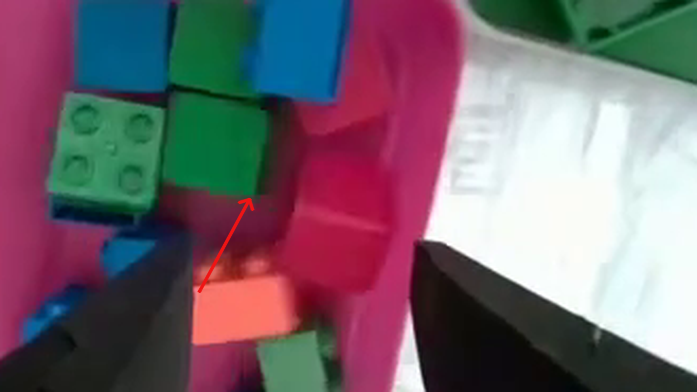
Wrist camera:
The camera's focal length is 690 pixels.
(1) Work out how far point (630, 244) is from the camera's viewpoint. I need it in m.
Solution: Approximately 0.244 m.
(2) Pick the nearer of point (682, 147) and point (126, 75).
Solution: Point (126, 75).
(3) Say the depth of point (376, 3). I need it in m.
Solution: Approximately 0.182 m.
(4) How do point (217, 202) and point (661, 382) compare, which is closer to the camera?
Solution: Point (661, 382).
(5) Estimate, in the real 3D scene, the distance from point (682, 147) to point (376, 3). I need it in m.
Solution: Approximately 0.118 m.
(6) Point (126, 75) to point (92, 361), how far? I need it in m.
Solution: Approximately 0.155 m.
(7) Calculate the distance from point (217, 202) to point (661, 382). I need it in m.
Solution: Approximately 0.190 m.
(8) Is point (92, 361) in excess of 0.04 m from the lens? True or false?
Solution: True.
